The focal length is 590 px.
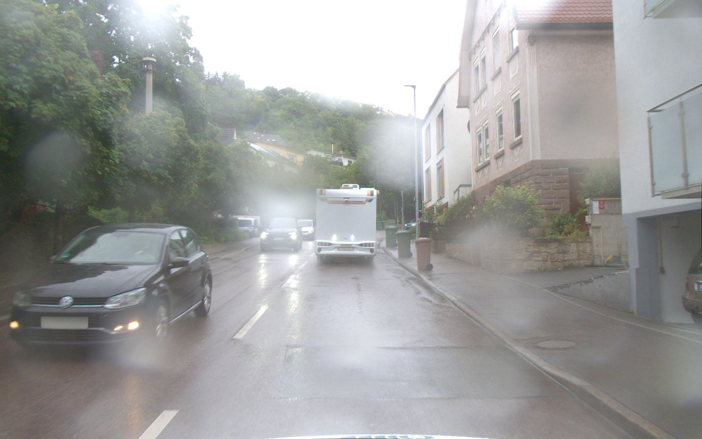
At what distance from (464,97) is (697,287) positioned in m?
17.7

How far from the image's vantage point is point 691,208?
1027 cm

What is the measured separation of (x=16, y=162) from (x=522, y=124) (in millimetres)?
14744

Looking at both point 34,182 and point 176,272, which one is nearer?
point 176,272

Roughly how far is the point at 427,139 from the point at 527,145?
24991 millimetres

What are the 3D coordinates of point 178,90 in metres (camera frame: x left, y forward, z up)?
(11.71, 38.72, 7.84)

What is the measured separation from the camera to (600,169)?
52.7ft

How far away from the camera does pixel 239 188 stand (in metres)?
34.5

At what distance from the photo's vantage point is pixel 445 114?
36.0 meters

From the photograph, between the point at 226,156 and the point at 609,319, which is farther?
the point at 226,156

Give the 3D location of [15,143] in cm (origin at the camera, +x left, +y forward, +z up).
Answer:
(574, 993, 117)

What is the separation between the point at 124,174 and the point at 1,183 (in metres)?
4.87

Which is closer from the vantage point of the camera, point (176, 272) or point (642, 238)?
point (176, 272)

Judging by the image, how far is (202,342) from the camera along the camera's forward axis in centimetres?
736

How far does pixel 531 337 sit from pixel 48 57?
8725mm

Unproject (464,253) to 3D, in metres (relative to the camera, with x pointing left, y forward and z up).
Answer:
(-3.63, 19.93, -1.21)

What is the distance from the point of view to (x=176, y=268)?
7.79m

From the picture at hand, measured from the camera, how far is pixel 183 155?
824 inches

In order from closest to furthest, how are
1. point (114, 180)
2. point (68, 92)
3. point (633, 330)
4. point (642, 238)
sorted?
point (633, 330) < point (68, 92) < point (642, 238) < point (114, 180)

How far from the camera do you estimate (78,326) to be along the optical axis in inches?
271

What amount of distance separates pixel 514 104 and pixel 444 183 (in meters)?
16.1

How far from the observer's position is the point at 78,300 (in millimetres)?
6943

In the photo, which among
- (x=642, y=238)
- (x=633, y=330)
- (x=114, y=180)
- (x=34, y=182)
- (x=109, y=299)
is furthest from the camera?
(x=114, y=180)
